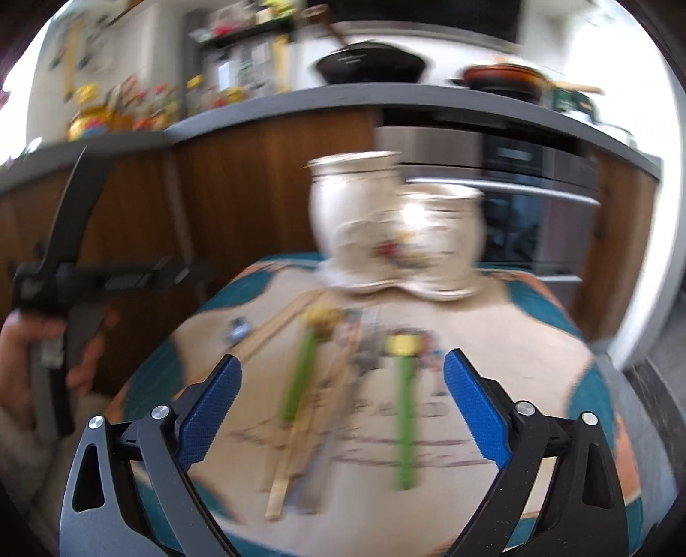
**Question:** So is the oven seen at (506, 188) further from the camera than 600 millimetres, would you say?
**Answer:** No

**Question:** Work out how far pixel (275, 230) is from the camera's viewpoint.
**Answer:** Around 54 centimetres

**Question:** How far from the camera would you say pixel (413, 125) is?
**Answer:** Around 43 centimetres

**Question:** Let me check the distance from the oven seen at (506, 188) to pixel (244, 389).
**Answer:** Around 53 centimetres

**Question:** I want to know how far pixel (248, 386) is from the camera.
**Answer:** Around 19 centimetres

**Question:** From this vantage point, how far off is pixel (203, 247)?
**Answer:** Around 57 centimetres

